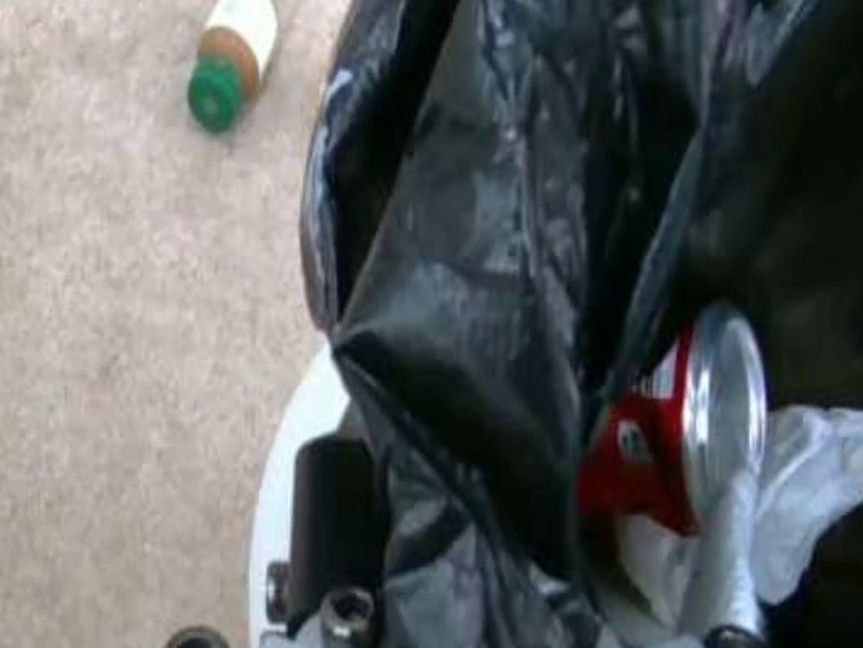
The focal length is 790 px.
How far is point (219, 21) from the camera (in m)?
0.60
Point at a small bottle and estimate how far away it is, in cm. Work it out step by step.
Location: (237, 46)
Edge pixels: (210, 11), (278, 39)
Size in pixels = sqrt((278 - 210)^2 + (39 - 11)^2) = 74 px
True size ≈ 5.5 cm
Depth = focal length * true size / size in pixels = 790 * 5.5 / 74 = 58.7 cm
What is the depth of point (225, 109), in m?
0.60
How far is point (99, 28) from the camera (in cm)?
62.5
